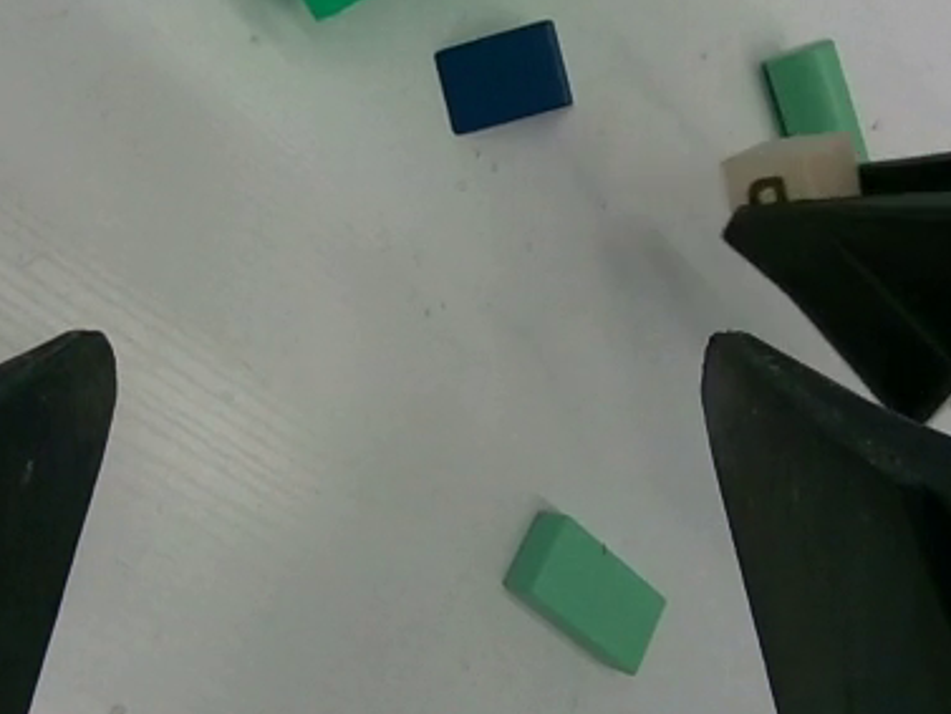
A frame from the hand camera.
If a cloth were dragged sideways across the view toward the right, which would be the final one it met, the beige cube seen at column 803, row 167 or the green rounded block seen at column 563, row 573? Answer in JSON.
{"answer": "the beige cube"}
Pushing the dark blue block seen at column 500, row 79 in a straight line until it touches the beige cube seen at column 803, row 167: which way does the dark blue block seen at column 500, row 79 travel in the camera's view, right or left? Answer in JSON.
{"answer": "right"}
